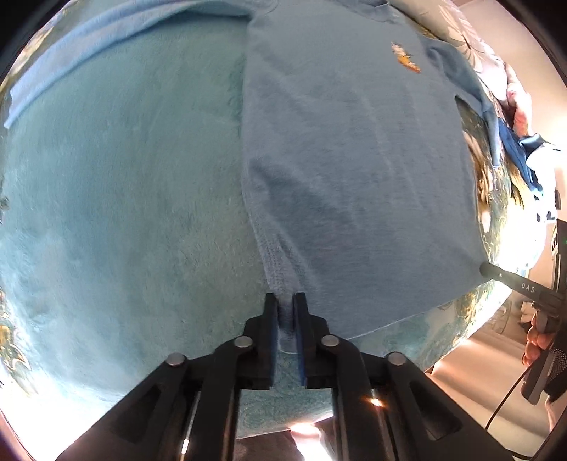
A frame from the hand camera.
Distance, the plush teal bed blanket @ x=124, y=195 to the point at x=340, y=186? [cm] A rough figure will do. I'd say 17 centimeters.
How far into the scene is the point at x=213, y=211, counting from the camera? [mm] Depth: 150 millimeters.
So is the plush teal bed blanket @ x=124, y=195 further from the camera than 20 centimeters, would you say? Nope.
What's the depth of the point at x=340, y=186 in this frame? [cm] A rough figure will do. I'd say 17 centimeters.
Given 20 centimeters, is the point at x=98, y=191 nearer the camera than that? Yep.
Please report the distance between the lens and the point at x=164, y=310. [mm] The camera is 142 millimeters from the point at x=164, y=310.
